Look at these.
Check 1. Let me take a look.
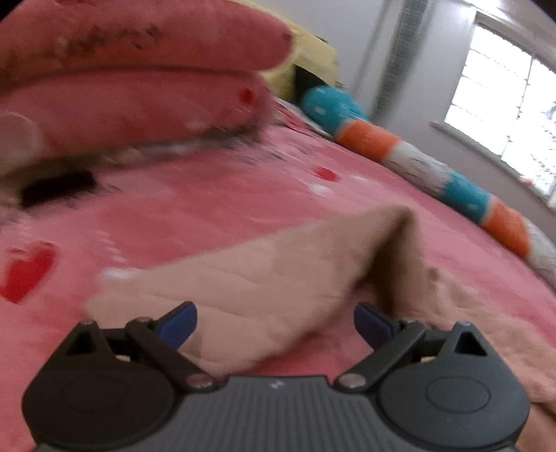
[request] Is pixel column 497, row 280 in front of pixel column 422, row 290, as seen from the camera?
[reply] No
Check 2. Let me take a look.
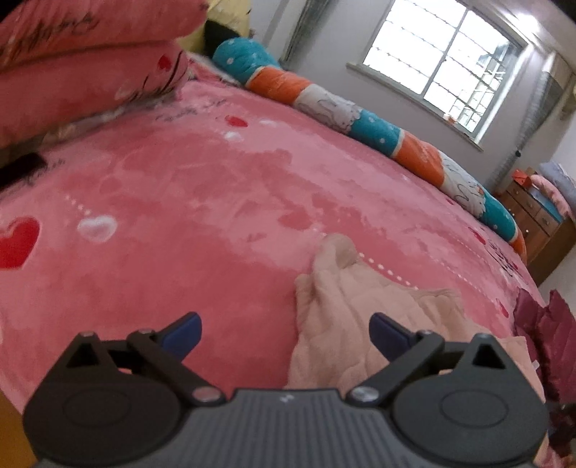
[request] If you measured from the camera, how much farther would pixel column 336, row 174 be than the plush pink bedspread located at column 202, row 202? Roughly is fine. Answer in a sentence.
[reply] From the viewpoint, pixel column 336, row 174 is farther than the plush pink bedspread located at column 202, row 202 by approximately 23 centimeters.
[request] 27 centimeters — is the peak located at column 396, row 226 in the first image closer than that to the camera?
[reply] Yes
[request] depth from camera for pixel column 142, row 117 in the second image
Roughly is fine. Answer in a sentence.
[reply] In camera coordinates, pixel column 142, row 117 in the second image has a depth of 49 centimeters.
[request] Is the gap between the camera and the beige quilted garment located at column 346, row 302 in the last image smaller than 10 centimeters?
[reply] No
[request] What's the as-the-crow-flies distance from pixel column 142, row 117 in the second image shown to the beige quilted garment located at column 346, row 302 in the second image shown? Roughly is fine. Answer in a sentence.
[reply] The actual distance between pixel column 142, row 117 in the second image shown and the beige quilted garment located at column 346, row 302 in the second image shown is close to 57 centimeters.
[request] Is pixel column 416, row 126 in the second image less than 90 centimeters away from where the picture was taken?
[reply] No
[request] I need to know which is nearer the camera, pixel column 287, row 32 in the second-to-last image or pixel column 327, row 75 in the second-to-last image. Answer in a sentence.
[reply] Of pixel column 287, row 32 in the second-to-last image and pixel column 327, row 75 in the second-to-last image, the shallower in depth is pixel column 287, row 32 in the second-to-last image.
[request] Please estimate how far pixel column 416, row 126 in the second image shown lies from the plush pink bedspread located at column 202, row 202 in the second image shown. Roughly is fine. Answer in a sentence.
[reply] The 3D distance between pixel column 416, row 126 in the second image shown and the plush pink bedspread located at column 202, row 202 in the second image shown comes to 236 centimeters.
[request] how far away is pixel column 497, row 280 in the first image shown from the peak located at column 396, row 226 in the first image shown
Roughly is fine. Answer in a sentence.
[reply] The 3D distance between the peak located at column 396, row 226 in the first image shown and pixel column 497, row 280 in the first image shown comes to 44 centimeters.
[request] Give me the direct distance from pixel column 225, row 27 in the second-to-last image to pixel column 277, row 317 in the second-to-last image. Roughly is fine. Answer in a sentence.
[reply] Going straight from pixel column 225, row 27 in the second-to-last image to pixel column 277, row 317 in the second-to-last image covers 42 centimeters.
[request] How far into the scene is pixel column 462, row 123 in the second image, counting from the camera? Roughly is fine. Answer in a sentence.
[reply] From where the picture was taken, pixel column 462, row 123 in the second image is about 194 centimeters away.
